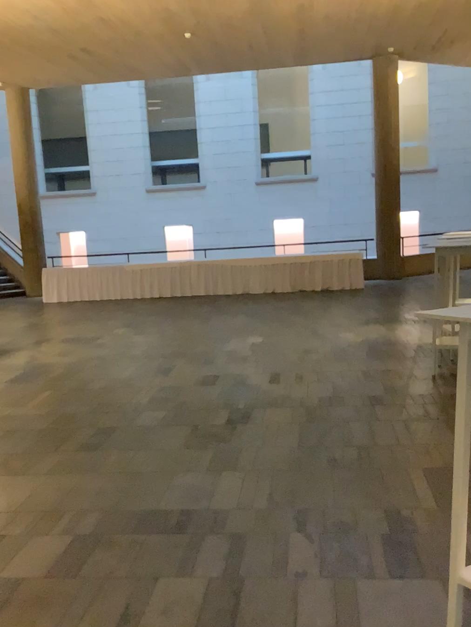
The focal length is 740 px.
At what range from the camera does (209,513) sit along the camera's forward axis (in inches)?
151

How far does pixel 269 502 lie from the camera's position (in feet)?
12.9

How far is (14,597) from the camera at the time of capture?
3.03 m

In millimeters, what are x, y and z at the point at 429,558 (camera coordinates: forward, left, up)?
(3155, -829, -1050)

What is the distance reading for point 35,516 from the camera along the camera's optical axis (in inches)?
152

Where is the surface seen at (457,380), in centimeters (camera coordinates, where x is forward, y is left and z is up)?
(224, -67, -20)

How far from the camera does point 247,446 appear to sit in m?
4.92

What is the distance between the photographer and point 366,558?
3.20 m

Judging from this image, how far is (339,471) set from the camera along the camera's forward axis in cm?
436

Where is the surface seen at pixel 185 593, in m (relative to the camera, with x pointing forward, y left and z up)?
(2.99, 0.21, -1.15)

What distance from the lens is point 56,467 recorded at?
4609mm

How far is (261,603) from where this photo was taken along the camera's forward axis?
114 inches
